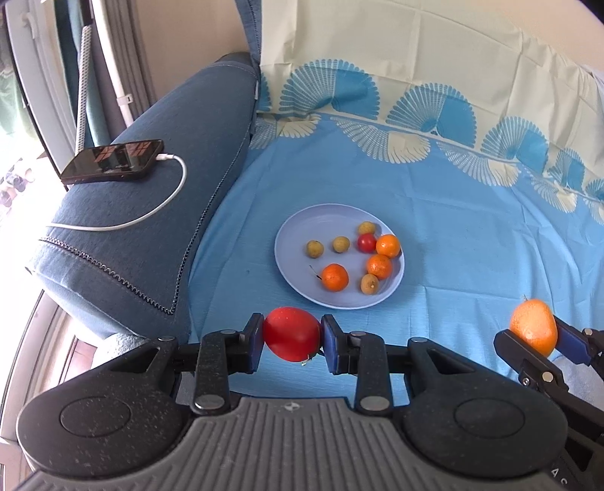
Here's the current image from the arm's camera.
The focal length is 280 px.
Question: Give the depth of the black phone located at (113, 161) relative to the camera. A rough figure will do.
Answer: 310 mm

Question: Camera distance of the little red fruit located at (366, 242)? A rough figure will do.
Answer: 432 mm

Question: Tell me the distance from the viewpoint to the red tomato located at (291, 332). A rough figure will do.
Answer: 129 mm

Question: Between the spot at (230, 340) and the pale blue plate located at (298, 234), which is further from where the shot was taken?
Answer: the pale blue plate located at (298, 234)

